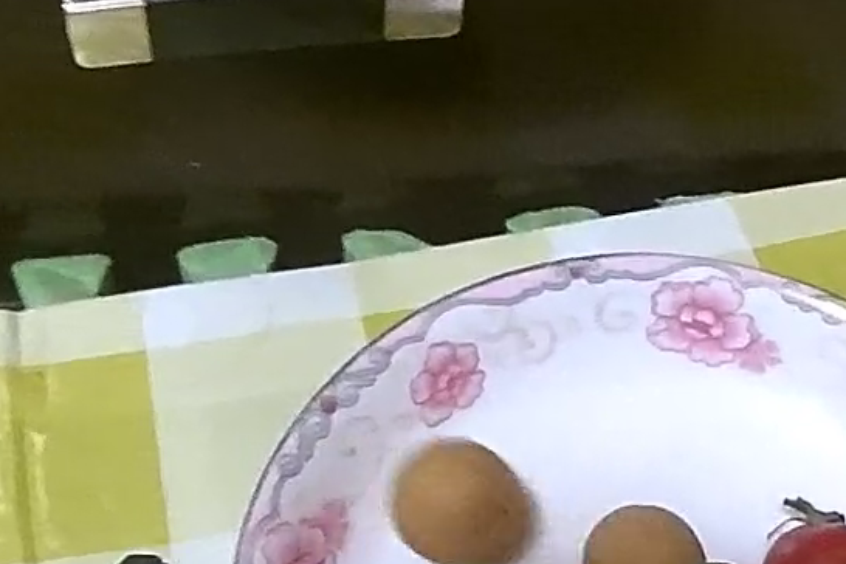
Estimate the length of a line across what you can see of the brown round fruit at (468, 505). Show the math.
Physical span ≈ 3.0 cm
Endpoints: (391, 505), (532, 505)
Span in pixels = 532 - 391 = 141 px
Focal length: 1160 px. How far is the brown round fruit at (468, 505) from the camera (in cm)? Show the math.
Distance from the camera = focal length × physical span / span in pixels = 1160 × 3.0 / 141 = 24.7 cm
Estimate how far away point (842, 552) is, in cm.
22.1
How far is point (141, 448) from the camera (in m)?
0.26
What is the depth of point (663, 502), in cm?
25.3
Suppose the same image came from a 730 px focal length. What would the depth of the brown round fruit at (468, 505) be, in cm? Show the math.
Distance from the camera = focal length × physical span / span in pixels = 730 × 3.0 / 141 = 15.5 cm
